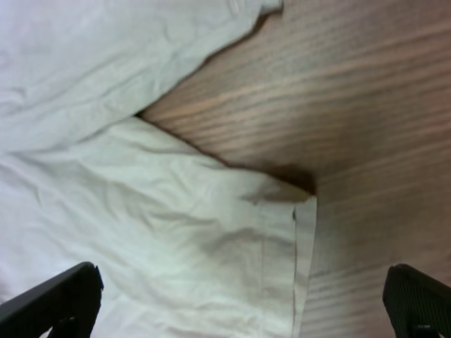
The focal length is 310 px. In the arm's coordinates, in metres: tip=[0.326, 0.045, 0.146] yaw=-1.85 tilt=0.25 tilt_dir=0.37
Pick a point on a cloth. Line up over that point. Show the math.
Cloth: pixel (77, 187)
Spot straight below the gripper: (273, 168)
Offset right in the picture ≈ -0.183 m
Offset up in the picture ≈ -0.026 m
Picture right, in the arm's axes = (cos(yaw), sin(yaw)) = (cos(-1.85), sin(-1.85)) = (-0.276, -0.961)
Picture up, in the arm's axes = (-sin(yaw), cos(yaw)) = (0.961, -0.276)
Move = offset right × picture right + offset up × picture up = -0.183 × (-0.276, -0.961) + (-0.026) × (0.961, -0.276) = (0.026, 0.183) m
Goal = tip + move = (0.326, 0.045) + (0.026, 0.183) = (0.352, 0.228) m
Distance to move = √(0.026² + 0.183²) = 0.185 m
Lined up already (within 0.02 m)? 0.185 ≥ 0.02, so no
